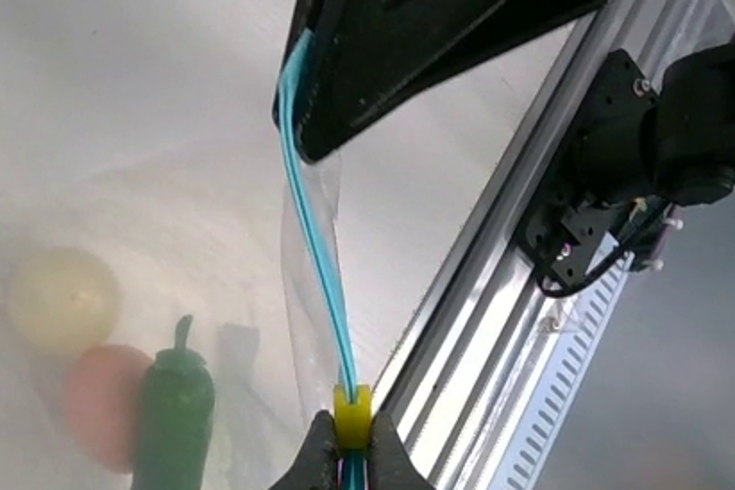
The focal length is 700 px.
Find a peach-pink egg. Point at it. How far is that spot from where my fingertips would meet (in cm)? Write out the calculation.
Where the fingertips would meet: at (355, 426), depth ≈ 14.9 cm
Peach-pink egg: at (101, 387), depth ≈ 35.3 cm
Ahead = object depth - fingertip depth = 35.3 - 14.9 = 20.4 cm
Right of the fingertips ≈ -13.1 cm
Down from the fingertips ≈ 0.4 cm
Total distance = √(ahead² + right² + down²) = √(20.4² + (-13.1)² + 0.4²) = 24.2 cm
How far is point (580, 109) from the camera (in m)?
0.530
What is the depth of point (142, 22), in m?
0.362
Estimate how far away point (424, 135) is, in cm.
46.1
